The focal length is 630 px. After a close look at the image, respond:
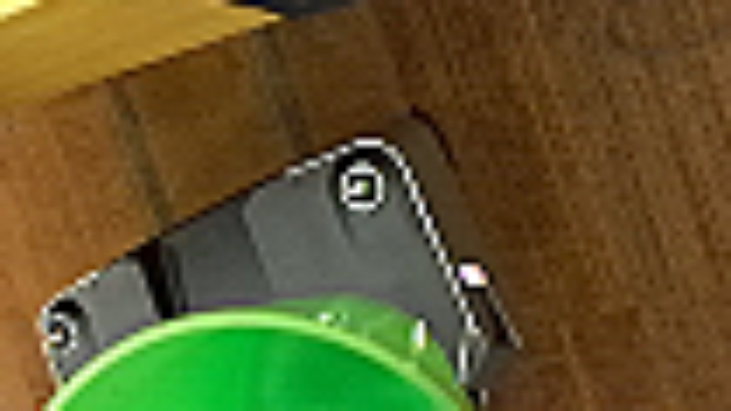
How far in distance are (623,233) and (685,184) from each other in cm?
11.0

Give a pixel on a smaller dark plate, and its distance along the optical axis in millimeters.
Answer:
(268,261), 801 millimeters

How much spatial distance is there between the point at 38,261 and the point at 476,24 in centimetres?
99.7

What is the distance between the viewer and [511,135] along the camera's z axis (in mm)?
947

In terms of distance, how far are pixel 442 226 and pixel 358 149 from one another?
0.132 metres

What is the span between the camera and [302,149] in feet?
3.498

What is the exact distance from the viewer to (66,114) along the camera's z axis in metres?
1.221

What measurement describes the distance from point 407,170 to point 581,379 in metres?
0.499

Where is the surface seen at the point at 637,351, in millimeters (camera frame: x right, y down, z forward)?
(410, 221, 944)

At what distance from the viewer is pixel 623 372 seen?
956mm

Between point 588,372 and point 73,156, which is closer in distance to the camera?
point 588,372

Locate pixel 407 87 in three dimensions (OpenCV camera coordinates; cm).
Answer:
(6.6, -18.7, 98.7)

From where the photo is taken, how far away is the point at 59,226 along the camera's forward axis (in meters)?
1.277

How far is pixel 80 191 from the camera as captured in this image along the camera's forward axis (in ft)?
4.076

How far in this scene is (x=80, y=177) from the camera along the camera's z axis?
48.66 inches

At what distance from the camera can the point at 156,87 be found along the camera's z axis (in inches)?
44.94

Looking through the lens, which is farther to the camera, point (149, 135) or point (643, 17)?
point (149, 135)

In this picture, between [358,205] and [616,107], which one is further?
[616,107]
